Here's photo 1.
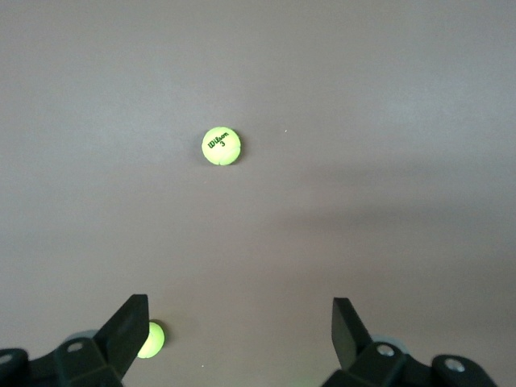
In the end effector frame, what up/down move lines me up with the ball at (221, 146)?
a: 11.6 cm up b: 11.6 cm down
a

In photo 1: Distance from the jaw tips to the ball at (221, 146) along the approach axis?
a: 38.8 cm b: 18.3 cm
a

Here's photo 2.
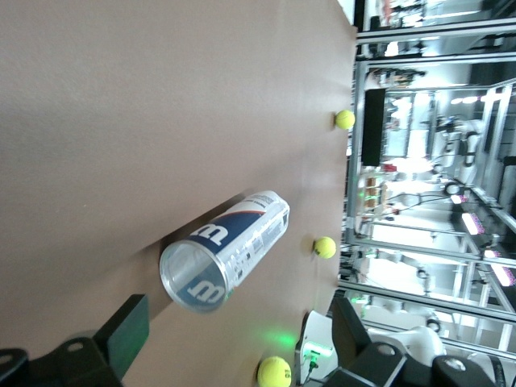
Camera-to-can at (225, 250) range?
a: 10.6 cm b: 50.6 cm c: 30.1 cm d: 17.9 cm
c

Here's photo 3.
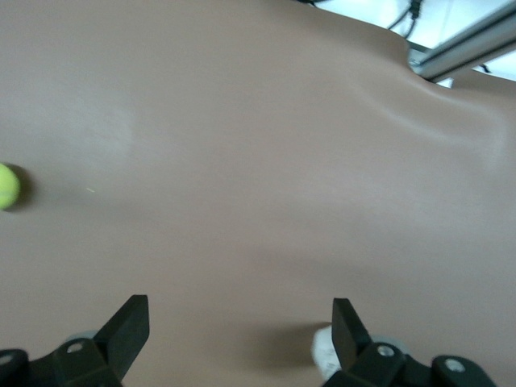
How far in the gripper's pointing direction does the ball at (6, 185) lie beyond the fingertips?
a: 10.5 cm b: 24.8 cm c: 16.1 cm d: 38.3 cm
b

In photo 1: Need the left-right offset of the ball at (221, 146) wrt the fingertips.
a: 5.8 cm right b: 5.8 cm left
b

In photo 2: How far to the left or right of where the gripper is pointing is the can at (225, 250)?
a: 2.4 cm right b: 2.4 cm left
b

